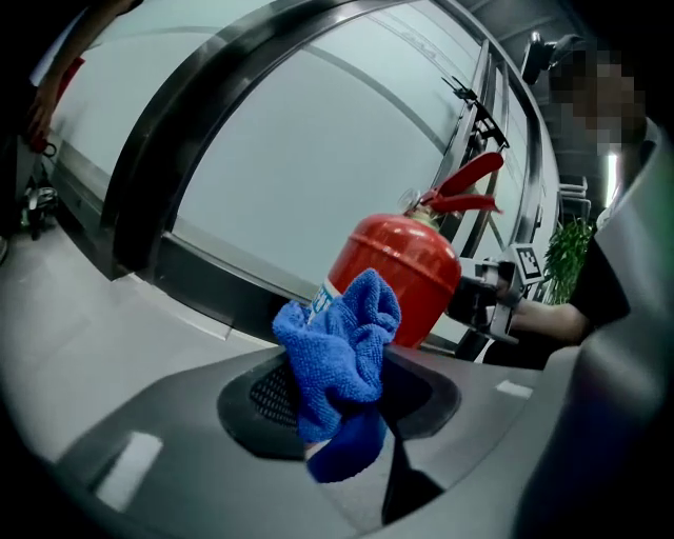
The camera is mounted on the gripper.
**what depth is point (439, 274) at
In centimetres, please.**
11.8 centimeters

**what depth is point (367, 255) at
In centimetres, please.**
13.1 centimeters

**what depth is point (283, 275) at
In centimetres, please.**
41.1 centimeters

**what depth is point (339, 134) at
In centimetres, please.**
35.0 centimeters

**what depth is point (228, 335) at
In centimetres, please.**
36.3 centimeters

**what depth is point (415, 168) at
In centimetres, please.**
42.6 centimeters

